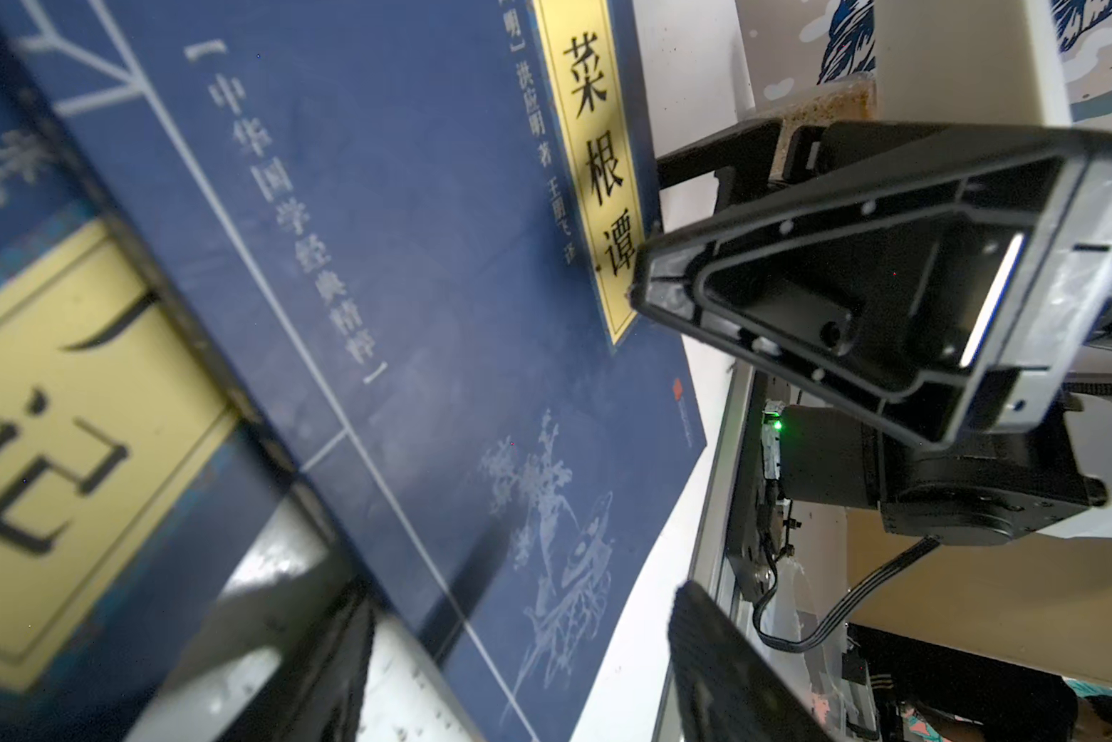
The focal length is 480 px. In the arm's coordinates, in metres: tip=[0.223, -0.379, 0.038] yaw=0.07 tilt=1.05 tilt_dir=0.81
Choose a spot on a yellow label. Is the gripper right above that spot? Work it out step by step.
Yellow label: at (28, 442)
Where the gripper would land: (472, 589)
Error right in the picture: about -0.071 m
Error up in the picture: about 0.032 m
Picture right, in the arm's axes = (cos(yaw), sin(yaw)) = (cos(0.07), sin(0.07)) = (0.998, 0.070)
Picture up, in the arm's axes = (-sin(yaw), cos(yaw)) = (-0.070, 0.998)
Move = error right * picture right + error up * picture up = -0.071 * (0.998, 0.070) + 0.032 * (-0.070, 0.998) = (-0.073, 0.027) m
New position = tip + move = (0.223, -0.379) + (-0.073, 0.027) = (0.150, -0.352) m
Distance to move = sqrt((-0.073)^2 + 0.027^2) = 0.078 m
Lined up (within 0.02 m)? 0.078 >= 0.02, so no
